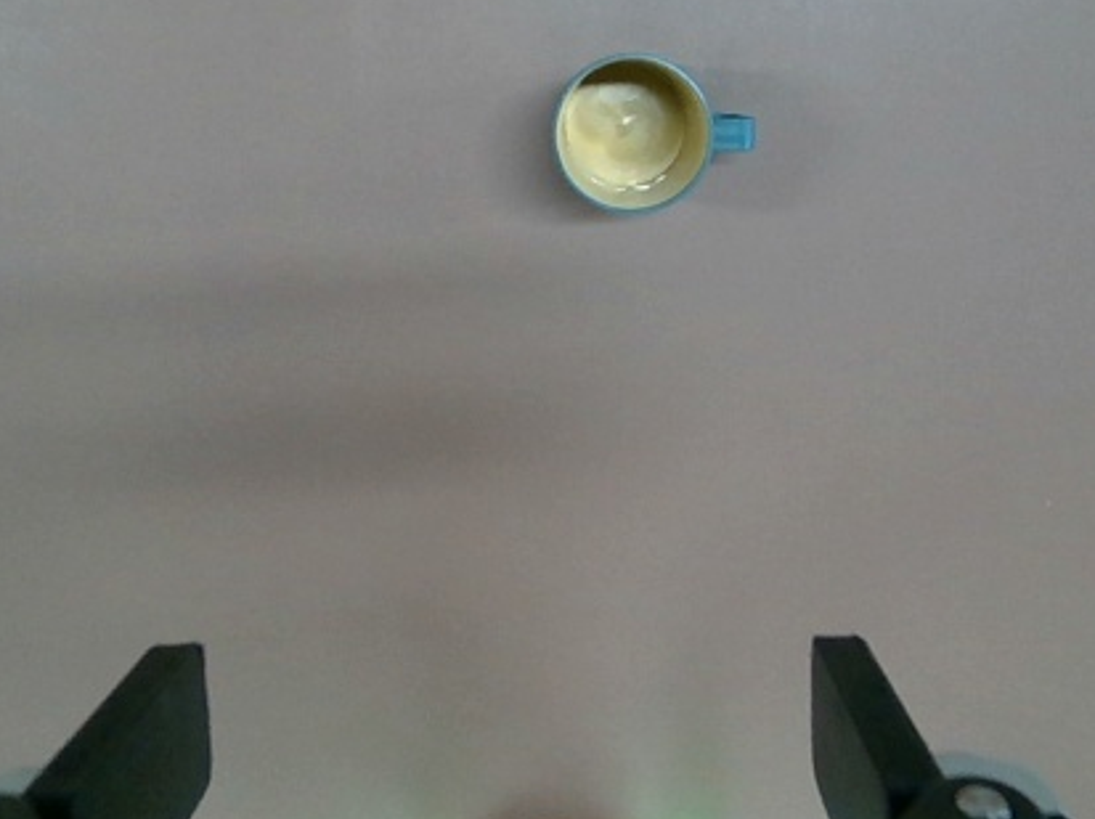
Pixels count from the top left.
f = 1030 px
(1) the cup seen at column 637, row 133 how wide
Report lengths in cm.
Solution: 9.4
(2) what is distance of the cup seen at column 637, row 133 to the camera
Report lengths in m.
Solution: 0.614
